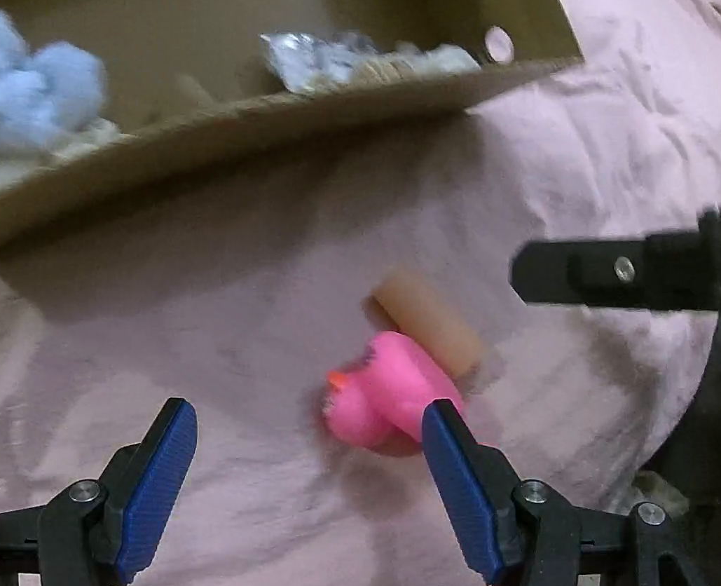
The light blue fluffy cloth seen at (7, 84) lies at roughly 0.099 m from the camera.
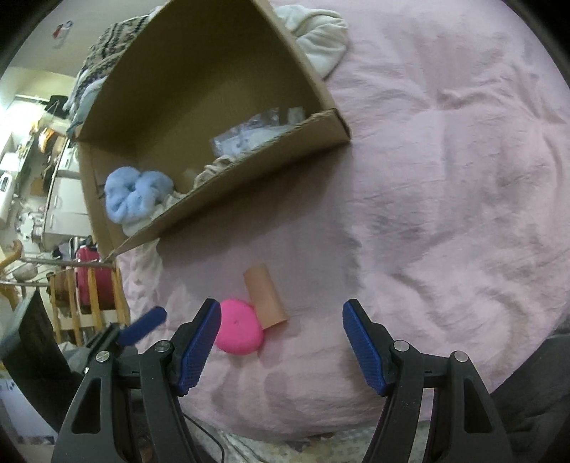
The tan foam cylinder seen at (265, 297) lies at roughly 0.165 m from the camera.
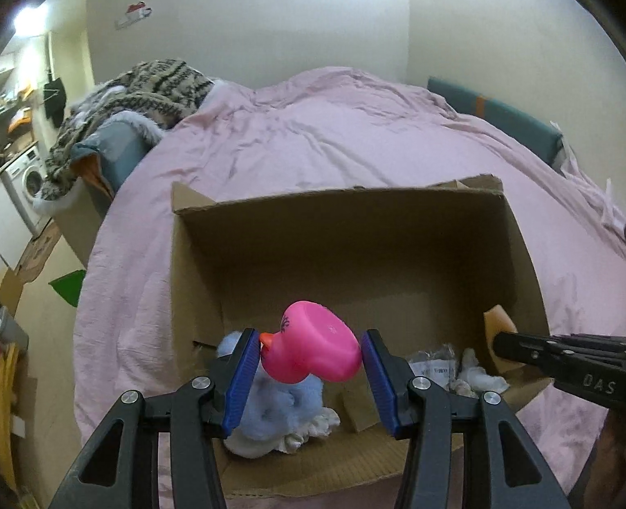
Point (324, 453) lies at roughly 0.144 m from the camera.
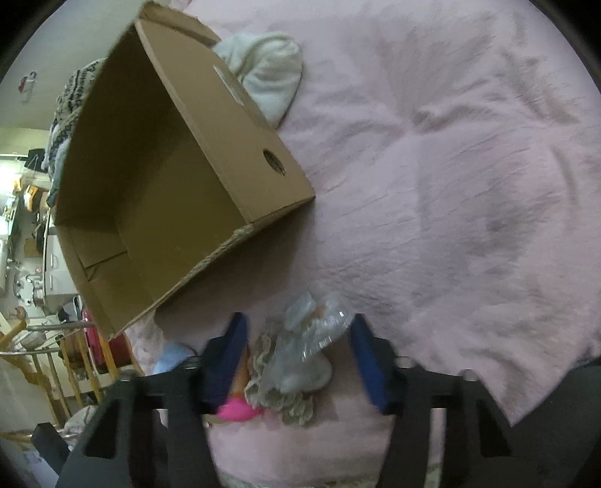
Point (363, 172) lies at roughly 0.144 m from the camera.
